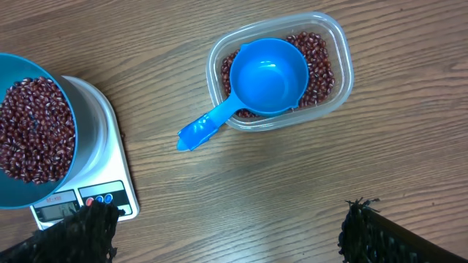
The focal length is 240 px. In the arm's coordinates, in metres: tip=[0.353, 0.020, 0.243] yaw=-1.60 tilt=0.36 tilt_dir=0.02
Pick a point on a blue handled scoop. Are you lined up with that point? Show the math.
Blue handled scoop: at (267, 77)
Going straight down, the gripper lands at: (235, 142)
Offset right in the picture ~ 0.040 m
Offset up in the picture ~ 0.090 m
Picture right, in the arm's axes = (cos(yaw), sin(yaw)) = (cos(-1.60), sin(-1.60)) = (-0.029, -1.000)
Picture up, in the arm's axes = (-sin(yaw), cos(yaw)) = (1.000, -0.029)
Move = offset right * picture right + offset up * picture up = 0.040 * (-0.029, -1.000) + 0.090 * (1.000, -0.029) = (0.089, -0.043) m
Goal = tip + move = (0.353, 0.020) + (0.089, -0.043) = (0.442, -0.023) m
Length of the move = sqrt(0.089**2 + (-0.043)**2) = 0.099 m
Lined up (within 0.02 m)? 0.099 >= 0.02, so no
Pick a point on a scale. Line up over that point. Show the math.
Scale: at (110, 146)
Going straight down, the gripper lands at: (235, 142)
Offset right in the picture ~ -0.174 m
Offset up in the picture ~ -0.005 m
Picture right, in the arm's axes = (cos(yaw), sin(yaw)) = (cos(-1.60), sin(-1.60)) = (-0.029, -1.000)
Picture up, in the arm's axes = (-sin(yaw), cos(yaw)) = (1.000, -0.029)
Move = offset right * picture right + offset up * picture up = -0.174 * (-0.029, -1.000) + (-0.005) * (1.000, -0.029) = (0.000, 0.174) m
Goal = tip + move = (0.353, 0.020) + (0.000, 0.174) = (0.353, 0.194) m
Length of the move = sqrt(0.000**2 + 0.174**2) = 0.174 m
Lined up before moving (within 0.02 m)? 0.174 >= 0.02, so no
